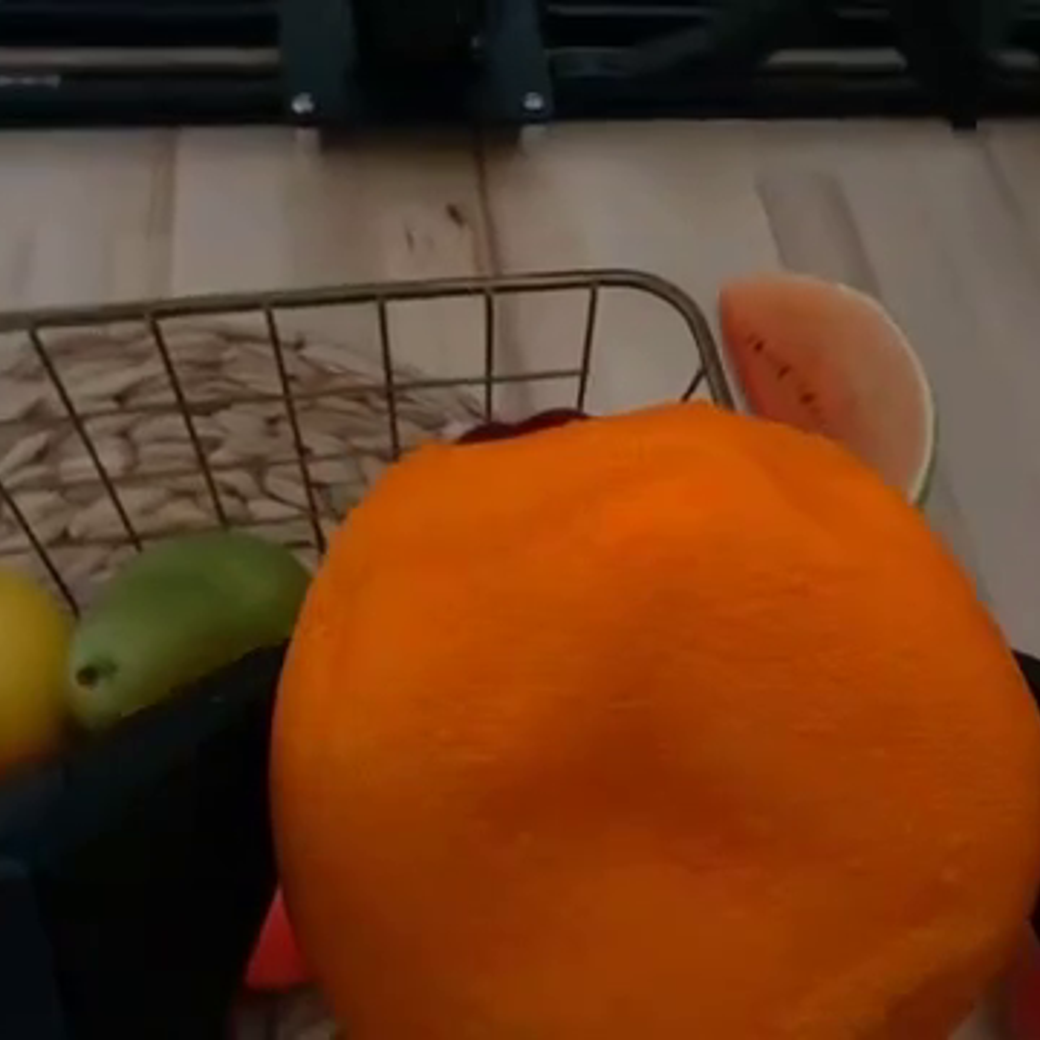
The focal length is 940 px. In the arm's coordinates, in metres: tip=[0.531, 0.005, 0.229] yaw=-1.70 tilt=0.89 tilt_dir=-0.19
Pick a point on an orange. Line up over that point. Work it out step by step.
Orange: at (645, 720)
Where the gripper would land: (653, 691)
Error right in the image ≈ -0.006 m
Error up in the image ≈ -0.016 m
Image right, in the arm's axes = (cos(yaw), sin(yaw)) = (cos(-1.70), sin(-1.70)) = (-0.129, -0.992)
Image up, in the arm's axes = (-sin(yaw), cos(yaw)) = (0.992, -0.129)
Move = error right · image right + error up · image up = -0.006 · (-0.129, -0.992) + (-0.016) · (0.992, -0.129) = (-0.015, 0.008) m
Goal = tip + move = (0.531, 0.005) + (-0.015, 0.008) = (0.516, 0.013) m
Distance to move = √((-0.015)² + 0.008²) = 0.017 m
Lined up before the move (within 0.02 m)? 0.017 < 0.02, so yes
